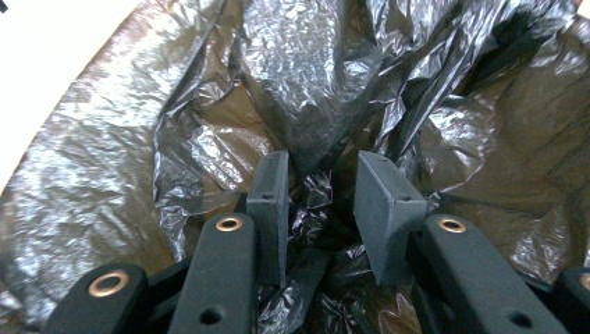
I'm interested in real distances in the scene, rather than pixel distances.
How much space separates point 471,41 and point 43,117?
32.6cm

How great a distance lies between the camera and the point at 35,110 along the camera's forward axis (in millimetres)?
267

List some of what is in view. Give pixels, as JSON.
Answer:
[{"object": "bag", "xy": [306, 91]}]

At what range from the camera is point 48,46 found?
0.954 ft

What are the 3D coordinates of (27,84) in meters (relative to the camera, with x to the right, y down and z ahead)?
(-0.247, -0.077, 0.277)

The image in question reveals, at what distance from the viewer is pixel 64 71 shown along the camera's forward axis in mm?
280

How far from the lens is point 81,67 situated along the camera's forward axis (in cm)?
28.0

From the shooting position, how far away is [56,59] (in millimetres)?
285

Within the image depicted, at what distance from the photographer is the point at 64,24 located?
299mm

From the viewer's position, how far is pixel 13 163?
250 mm

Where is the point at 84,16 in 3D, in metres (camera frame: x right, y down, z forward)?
(-0.212, -0.153, 0.302)

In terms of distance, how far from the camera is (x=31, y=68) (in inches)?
11.12
